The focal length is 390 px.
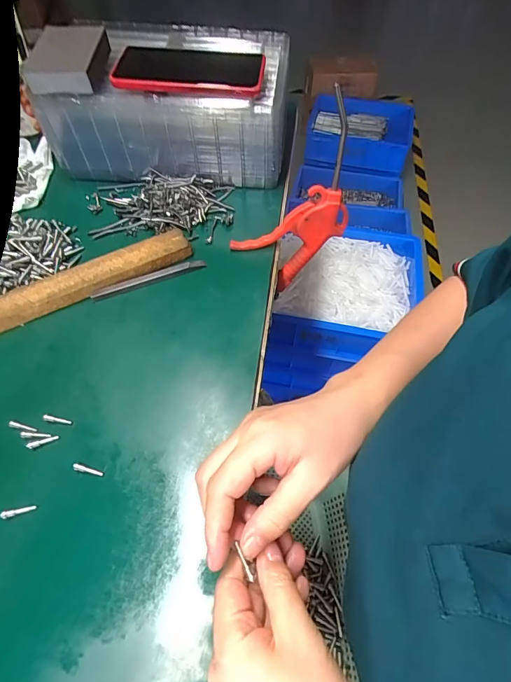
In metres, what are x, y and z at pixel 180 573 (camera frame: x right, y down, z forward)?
(-0.053, 0.165, 0.279)

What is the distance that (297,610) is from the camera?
0.209 meters

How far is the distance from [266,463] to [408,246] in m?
0.823

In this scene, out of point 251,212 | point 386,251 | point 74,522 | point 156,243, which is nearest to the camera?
point 74,522

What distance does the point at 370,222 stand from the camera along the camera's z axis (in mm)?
1241

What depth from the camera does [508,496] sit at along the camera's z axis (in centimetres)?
16.1

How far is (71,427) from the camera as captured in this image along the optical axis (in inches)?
13.17

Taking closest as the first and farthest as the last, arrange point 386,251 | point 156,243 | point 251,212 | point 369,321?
point 156,243, point 251,212, point 369,321, point 386,251

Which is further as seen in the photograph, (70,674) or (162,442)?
(162,442)

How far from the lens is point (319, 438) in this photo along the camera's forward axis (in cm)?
23.7

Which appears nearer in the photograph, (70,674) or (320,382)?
(70,674)

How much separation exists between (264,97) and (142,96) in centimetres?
12.9

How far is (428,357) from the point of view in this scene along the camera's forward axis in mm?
287

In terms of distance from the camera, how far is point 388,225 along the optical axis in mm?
1244

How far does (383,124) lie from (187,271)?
142.4 cm

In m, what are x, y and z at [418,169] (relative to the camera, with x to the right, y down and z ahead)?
(0.685, -0.717, 1.650)

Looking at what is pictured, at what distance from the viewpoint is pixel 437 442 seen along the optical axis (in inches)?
7.40

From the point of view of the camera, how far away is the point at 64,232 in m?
0.446

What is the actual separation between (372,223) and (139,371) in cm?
107.3

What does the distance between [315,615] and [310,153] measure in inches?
57.29

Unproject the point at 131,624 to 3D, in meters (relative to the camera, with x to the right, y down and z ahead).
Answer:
(-0.083, 0.189, 0.263)

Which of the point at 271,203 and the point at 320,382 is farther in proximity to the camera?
the point at 320,382

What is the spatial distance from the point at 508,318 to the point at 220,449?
182 mm
